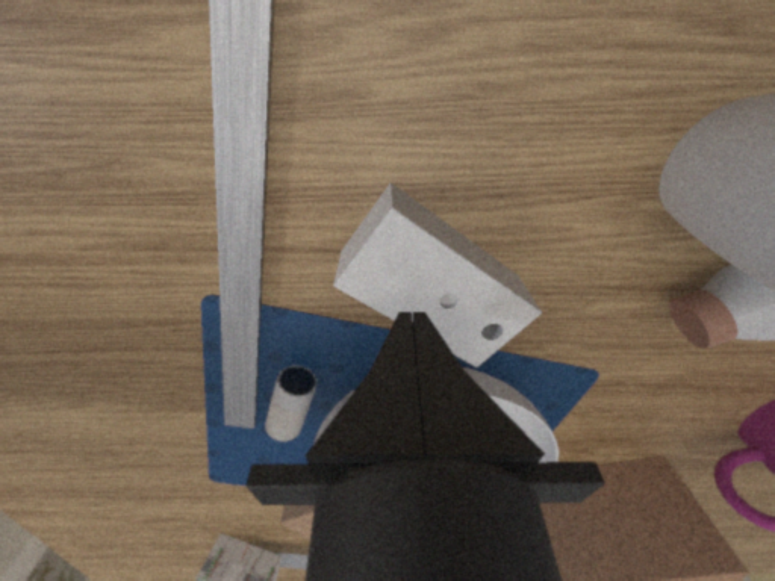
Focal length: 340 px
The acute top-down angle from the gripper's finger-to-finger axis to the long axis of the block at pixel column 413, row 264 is 36 degrees.
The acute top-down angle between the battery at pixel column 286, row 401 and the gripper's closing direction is 70 degrees.
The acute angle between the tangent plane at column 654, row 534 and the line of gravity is 0 degrees.
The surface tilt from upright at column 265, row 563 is 0 degrees.
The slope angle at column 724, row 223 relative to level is 86 degrees.
